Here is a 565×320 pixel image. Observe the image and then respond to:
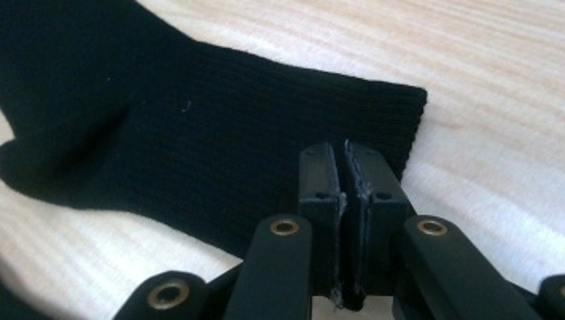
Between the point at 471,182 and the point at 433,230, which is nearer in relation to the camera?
the point at 433,230

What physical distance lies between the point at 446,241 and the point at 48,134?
0.137 metres

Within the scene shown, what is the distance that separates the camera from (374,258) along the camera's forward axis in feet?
0.247

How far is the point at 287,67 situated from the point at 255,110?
25 millimetres

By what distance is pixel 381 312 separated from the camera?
95 millimetres

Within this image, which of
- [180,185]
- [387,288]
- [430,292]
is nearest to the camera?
[430,292]

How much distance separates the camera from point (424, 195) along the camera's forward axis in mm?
110

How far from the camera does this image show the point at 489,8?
0.133 meters

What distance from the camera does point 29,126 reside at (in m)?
0.147

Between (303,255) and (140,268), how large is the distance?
0.261ft

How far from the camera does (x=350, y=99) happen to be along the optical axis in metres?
0.109

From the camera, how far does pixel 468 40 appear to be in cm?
12.9

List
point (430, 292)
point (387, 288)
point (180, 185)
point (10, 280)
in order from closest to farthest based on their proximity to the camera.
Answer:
point (430, 292)
point (387, 288)
point (180, 185)
point (10, 280)

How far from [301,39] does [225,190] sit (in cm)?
7.9

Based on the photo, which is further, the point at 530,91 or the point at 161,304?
the point at 530,91

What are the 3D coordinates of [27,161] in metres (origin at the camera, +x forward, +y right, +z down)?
(0.125, -0.088, 0.001)

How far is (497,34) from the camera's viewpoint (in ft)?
0.419

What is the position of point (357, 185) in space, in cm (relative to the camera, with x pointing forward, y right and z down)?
(7.9, 1.7, 0.6)

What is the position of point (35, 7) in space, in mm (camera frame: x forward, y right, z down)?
(185, -127, -79)

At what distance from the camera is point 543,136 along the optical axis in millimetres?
109

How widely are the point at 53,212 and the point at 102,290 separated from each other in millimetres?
39

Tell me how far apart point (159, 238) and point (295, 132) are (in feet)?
0.197

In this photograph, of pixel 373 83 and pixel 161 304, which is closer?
pixel 161 304
